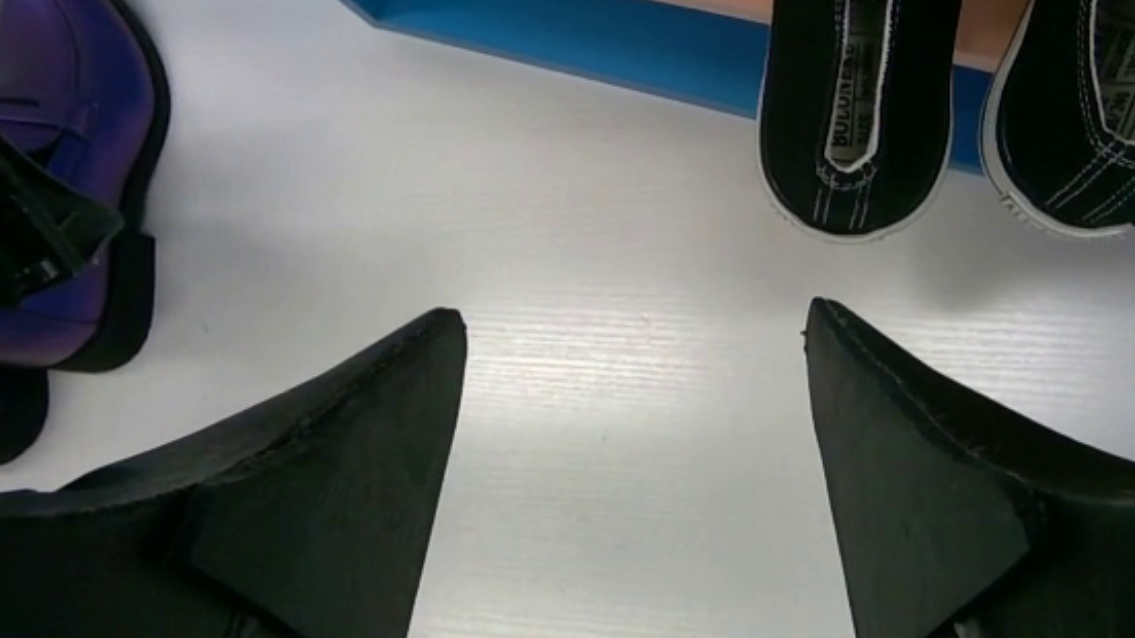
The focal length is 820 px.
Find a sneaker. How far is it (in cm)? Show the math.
Position in the image: (856, 110)
Opposite edges: (774, 15), (955, 39)
Apparent span = sqrt((955 - 774)^2 + (39 - 15)^2) = 183 px
Real span: about 5.9 cm
Depth = focal length * real span / apparent span = 820 * 5.9 / 183 = 26.4 cm
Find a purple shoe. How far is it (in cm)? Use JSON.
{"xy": [85, 87], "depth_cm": 50.2}
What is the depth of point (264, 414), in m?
0.09
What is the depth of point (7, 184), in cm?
38.0
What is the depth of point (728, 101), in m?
0.45
